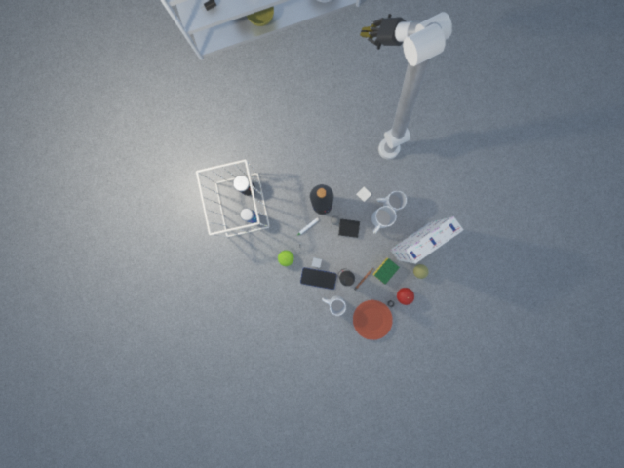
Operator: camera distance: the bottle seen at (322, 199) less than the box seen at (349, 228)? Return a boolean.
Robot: true
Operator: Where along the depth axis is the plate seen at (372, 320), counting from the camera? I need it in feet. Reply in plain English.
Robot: The camera sees the plate seen at (372, 320) at a depth of 4.6 ft.
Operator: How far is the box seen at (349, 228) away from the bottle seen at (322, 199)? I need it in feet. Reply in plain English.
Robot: The bottle seen at (322, 199) lies at a distance from the box seen at (349, 228) of about 1.0 ft.
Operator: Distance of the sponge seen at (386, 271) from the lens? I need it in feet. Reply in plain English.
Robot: From where the picture was taken, the sponge seen at (386, 271) is about 4.5 ft away.
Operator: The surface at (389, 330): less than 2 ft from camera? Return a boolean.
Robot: false
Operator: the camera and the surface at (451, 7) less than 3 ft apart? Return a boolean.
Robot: false
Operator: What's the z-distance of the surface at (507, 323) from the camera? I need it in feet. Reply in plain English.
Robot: The estimated depth of the surface at (507, 323) from the camera is 4.5 ft.
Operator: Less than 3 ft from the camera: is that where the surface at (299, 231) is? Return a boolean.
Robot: false
